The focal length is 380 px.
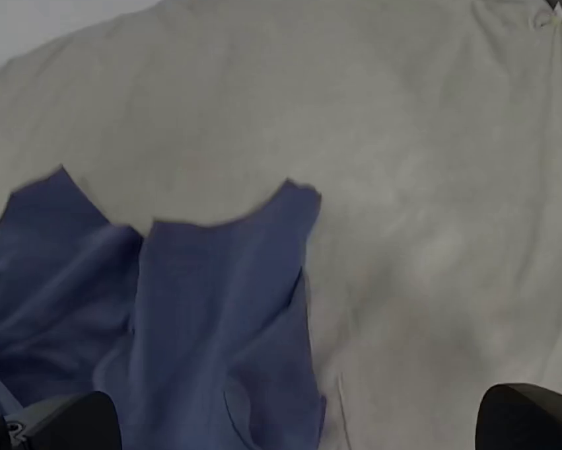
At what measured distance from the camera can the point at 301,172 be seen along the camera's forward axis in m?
0.286

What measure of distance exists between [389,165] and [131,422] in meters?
0.246

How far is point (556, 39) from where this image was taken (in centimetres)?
34.9

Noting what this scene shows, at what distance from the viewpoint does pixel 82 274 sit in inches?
9.23

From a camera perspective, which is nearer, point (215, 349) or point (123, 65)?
point (215, 349)

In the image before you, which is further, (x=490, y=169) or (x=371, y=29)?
(x=371, y=29)

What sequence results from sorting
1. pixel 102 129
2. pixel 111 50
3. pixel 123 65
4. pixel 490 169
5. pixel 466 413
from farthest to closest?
pixel 111 50
pixel 123 65
pixel 102 129
pixel 490 169
pixel 466 413

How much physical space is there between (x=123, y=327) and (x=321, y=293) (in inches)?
5.09

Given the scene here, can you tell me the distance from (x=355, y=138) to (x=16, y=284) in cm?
29.4

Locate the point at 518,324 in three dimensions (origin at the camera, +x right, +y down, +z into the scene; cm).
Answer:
(13.6, 5.8, 18.3)

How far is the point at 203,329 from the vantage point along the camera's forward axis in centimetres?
21.0

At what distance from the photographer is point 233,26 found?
527 millimetres

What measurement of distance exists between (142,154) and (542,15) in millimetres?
552

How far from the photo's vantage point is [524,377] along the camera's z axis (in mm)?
164

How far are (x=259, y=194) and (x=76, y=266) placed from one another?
0.470 feet

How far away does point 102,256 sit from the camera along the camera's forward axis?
0.242 meters

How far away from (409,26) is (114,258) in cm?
43.6

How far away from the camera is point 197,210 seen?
280mm

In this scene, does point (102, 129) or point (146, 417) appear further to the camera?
point (102, 129)

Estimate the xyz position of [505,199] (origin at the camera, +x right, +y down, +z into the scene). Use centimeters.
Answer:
(15.9, -1.8, 23.5)

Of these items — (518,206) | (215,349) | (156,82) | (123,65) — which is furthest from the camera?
(123,65)

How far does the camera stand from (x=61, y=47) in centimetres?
70.2

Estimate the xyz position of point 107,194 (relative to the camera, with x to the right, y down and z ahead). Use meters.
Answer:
(-0.154, -0.026, 0.310)
